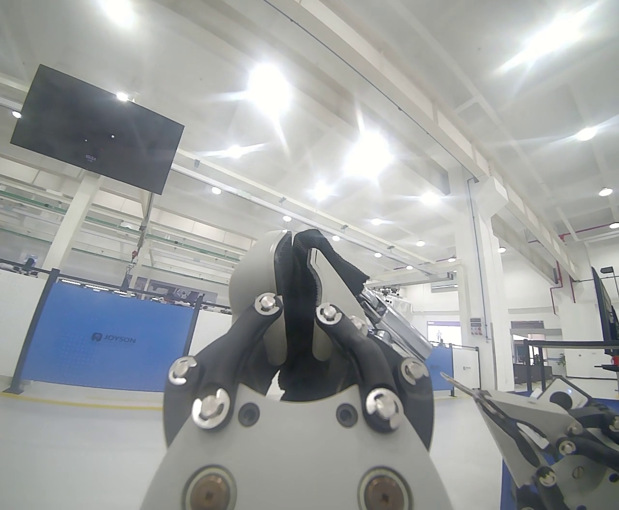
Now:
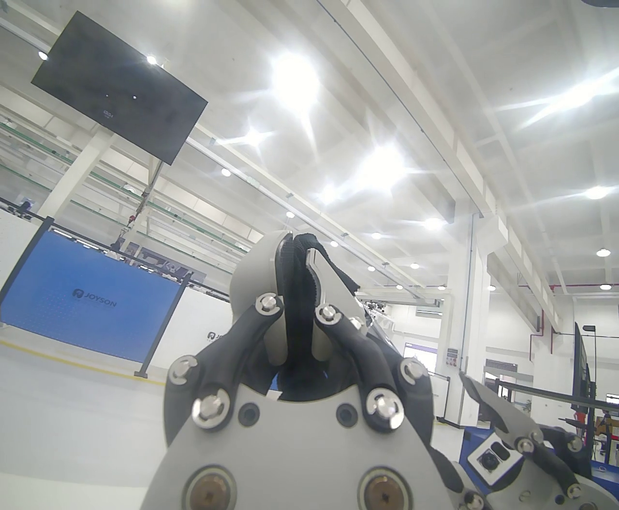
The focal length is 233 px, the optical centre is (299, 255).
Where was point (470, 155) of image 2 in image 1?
[452, 122]
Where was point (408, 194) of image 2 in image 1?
[399, 174]
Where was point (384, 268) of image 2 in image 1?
[390, 252]
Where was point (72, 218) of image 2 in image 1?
[77, 265]
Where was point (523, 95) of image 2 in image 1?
[492, 52]
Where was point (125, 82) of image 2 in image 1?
[101, 124]
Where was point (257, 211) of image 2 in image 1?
[253, 221]
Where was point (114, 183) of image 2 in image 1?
[111, 223]
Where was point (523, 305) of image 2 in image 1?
[537, 261]
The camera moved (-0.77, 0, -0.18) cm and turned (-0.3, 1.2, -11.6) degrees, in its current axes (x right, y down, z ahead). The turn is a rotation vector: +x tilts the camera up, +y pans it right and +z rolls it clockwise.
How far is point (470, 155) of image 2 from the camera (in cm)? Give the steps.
Match in image 1: (452, 122)
Lens distortion: too large to triangulate
Estimated depth ≈ 467.1 cm
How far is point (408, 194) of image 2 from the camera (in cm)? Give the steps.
Match in image 1: (399, 174)
Lens distortion: small
Without the rotation = (399, 174) rotated by (0.3, -1.2, 11.6) degrees = (408, 195)
Shift in y = 195 - 194 = 1 px, too small to triangulate
Estimated depth ≈ 535.1 cm
